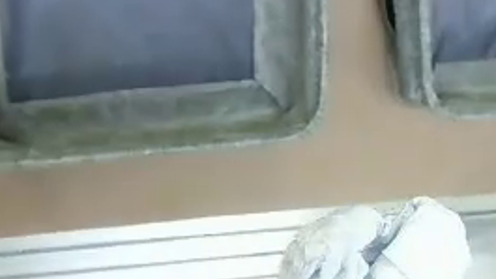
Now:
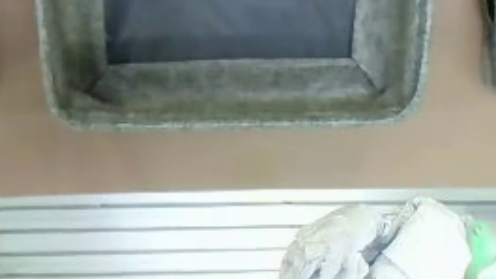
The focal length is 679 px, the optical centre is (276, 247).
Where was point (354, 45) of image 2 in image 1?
[256, 66]
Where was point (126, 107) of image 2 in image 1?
[30, 145]
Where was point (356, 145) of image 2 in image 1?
[267, 167]
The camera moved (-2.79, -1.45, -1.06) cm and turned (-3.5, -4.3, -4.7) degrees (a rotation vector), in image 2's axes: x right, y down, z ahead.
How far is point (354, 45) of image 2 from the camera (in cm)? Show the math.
Match in image 1: (256, 66)
Lens distortion: too large to triangulate
Estimated depth: about 55.3 cm
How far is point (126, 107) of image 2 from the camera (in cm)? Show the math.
Match in image 1: (30, 145)
Lens distortion: too large to triangulate
Estimated depth: about 53.5 cm
